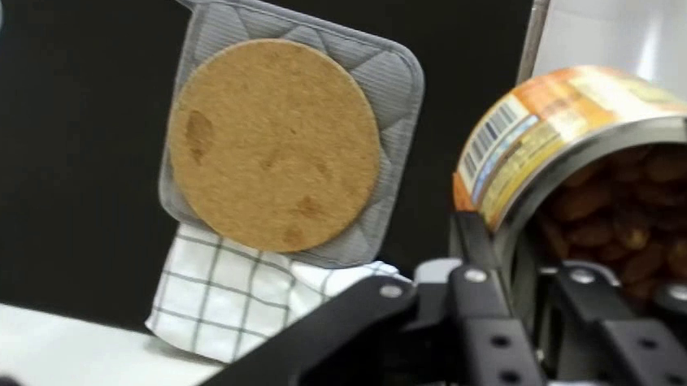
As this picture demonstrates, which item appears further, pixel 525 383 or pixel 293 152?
pixel 293 152

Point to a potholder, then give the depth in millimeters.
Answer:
[390, 84], 500 millimeters

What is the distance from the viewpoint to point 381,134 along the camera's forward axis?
50.9cm

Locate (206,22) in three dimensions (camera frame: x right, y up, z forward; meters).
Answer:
(-0.116, 0.145, 0.514)

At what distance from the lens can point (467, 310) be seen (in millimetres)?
110

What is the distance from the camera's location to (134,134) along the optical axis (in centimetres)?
55.4

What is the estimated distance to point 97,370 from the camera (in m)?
0.568

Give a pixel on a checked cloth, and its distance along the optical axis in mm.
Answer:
(220, 292), 562 mm

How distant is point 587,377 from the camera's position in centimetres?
10.5

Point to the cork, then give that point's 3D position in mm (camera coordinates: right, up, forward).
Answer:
[274, 145], at (-59, 40, 515)

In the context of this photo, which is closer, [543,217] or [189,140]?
[543,217]

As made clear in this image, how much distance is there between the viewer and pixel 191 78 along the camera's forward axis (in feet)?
1.693

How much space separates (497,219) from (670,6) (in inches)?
15.74

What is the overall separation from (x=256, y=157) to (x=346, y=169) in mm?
79

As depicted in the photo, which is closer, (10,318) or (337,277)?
(337,277)

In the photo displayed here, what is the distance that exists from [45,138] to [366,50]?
31.0 cm

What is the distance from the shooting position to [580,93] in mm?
163

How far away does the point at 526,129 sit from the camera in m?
0.163

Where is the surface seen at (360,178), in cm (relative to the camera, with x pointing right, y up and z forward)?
(1.5, 1.3, 51.1)

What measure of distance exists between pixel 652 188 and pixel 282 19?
1.273 feet
